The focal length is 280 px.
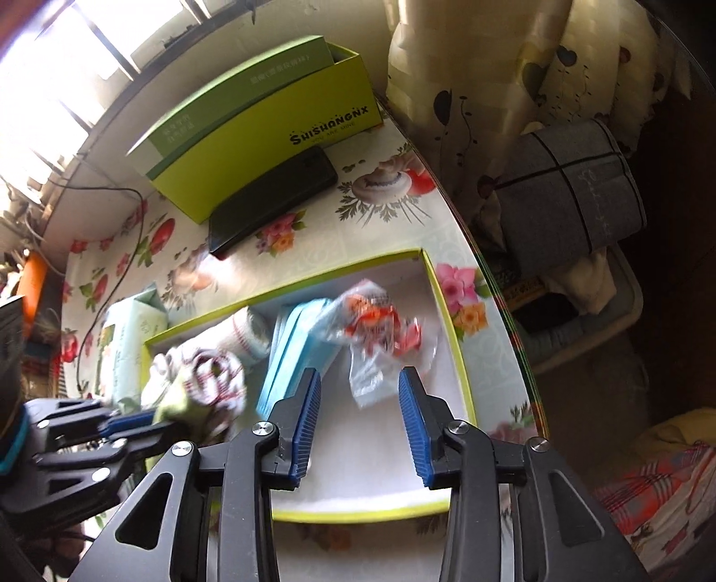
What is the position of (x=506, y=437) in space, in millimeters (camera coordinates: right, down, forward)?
(92, 82, 137)

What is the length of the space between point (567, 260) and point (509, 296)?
0.128 metres

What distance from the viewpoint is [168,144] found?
8.03 inches

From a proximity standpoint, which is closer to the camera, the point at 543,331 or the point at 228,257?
the point at 228,257

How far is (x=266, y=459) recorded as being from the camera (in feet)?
0.224

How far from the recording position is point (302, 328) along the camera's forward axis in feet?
0.524

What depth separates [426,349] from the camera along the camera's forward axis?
0.559ft

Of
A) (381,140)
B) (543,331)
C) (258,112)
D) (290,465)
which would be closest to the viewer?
(290,465)

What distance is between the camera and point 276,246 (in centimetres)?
25.1

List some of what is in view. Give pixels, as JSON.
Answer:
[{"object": "clear wrapper", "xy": [381, 331]}]

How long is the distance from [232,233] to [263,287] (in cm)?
8.6

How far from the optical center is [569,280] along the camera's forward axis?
37.2 cm

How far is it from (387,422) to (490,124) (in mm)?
326

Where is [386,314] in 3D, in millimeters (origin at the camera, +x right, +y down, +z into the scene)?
(16, 6, 153)

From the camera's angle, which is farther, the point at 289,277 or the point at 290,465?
the point at 289,277

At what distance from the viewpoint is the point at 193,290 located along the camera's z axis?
0.888ft

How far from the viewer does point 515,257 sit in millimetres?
382

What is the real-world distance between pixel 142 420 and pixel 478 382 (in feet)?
0.715
